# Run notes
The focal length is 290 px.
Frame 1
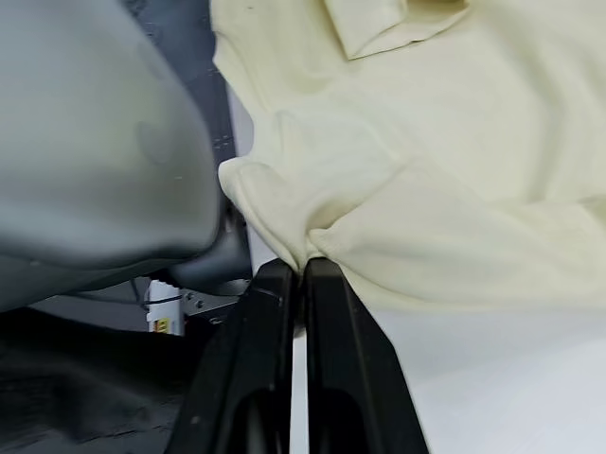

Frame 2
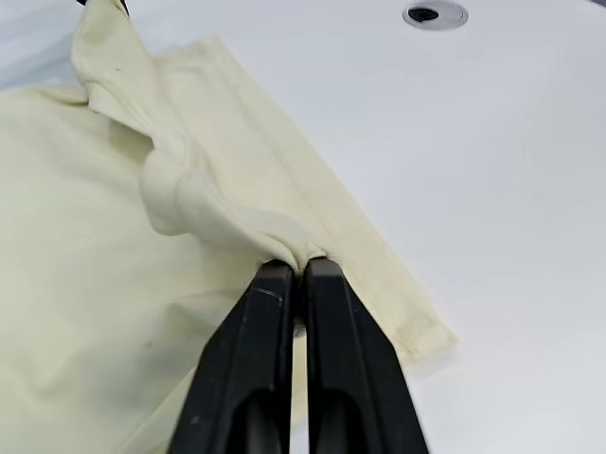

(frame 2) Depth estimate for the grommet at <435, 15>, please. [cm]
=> That's 27.8 centimetres.
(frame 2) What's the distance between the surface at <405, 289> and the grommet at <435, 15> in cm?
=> Approximately 28.6 centimetres.
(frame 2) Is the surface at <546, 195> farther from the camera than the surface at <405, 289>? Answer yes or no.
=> yes
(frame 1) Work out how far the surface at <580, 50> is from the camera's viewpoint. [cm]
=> It's 17.9 centimetres away.
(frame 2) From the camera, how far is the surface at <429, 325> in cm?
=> It's roughly 14.3 centimetres from the lens.
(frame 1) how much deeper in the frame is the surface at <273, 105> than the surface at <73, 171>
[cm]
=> 6.9 centimetres more distance.
